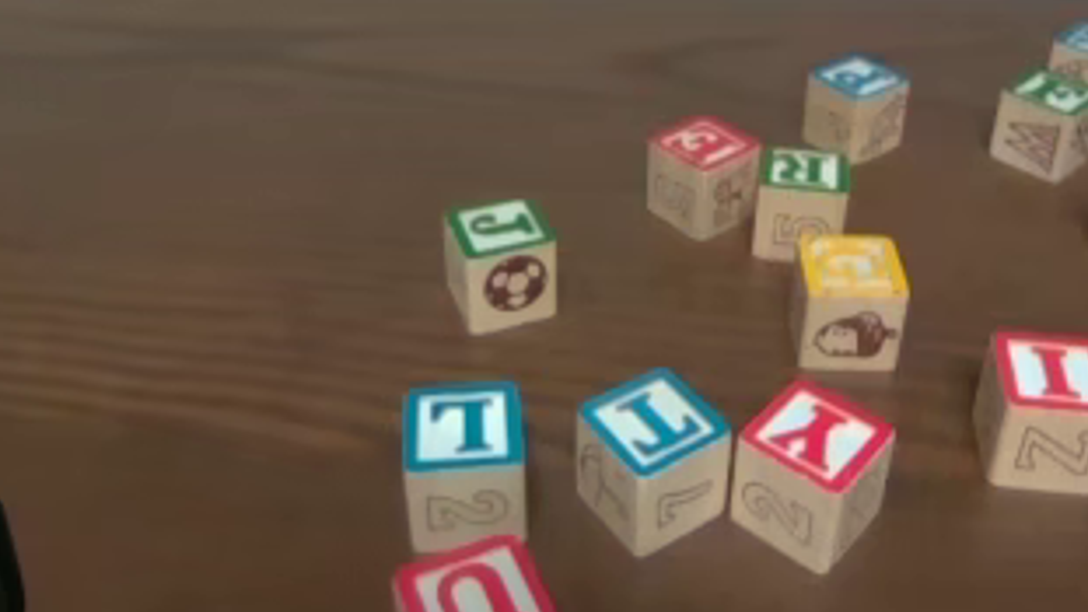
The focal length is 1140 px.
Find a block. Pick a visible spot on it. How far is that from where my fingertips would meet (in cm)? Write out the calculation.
Where the fingertips would meet: pixel (545, 561), depth ~ 9.5 cm
Block: pixel (655, 431), depth ~ 29.0 cm
Ahead = object depth - fingertip depth = 29.0 - 9.5 = 19.5 cm
Right of the fingertips ~ 2.6 cm
Down from the fingertips ~ 3.6 cm
Distance = sqrt(ahead**2 + right**2 + down**2) = sqrt(19.5**2 + 2.6**2 + 3.6**2) = 20.0 cm
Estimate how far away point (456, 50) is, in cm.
54.5
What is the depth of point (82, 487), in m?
0.315
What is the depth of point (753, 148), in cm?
40.7
